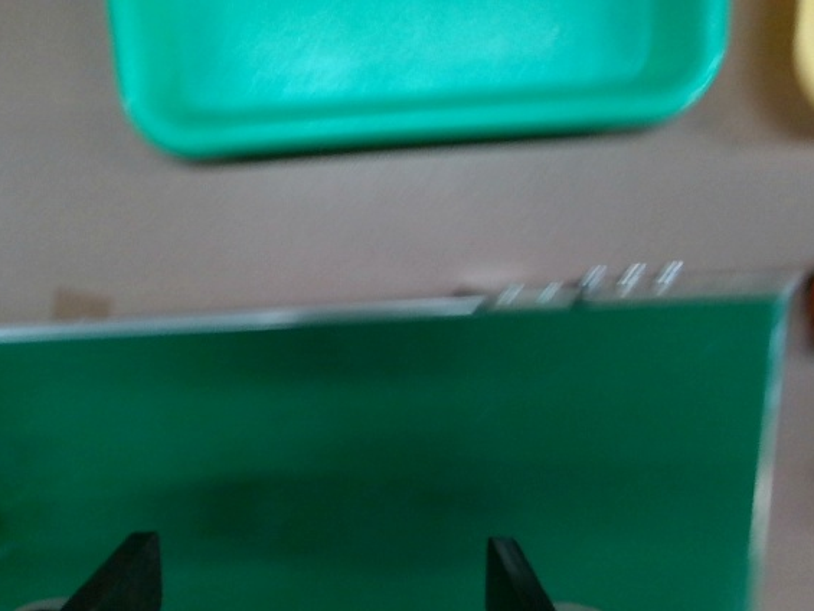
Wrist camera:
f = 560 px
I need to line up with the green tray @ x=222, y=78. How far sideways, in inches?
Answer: Left 2.1 inches.
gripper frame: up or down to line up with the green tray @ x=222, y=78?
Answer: Up.
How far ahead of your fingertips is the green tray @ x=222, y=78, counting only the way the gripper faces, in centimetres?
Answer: 11.3 centimetres.
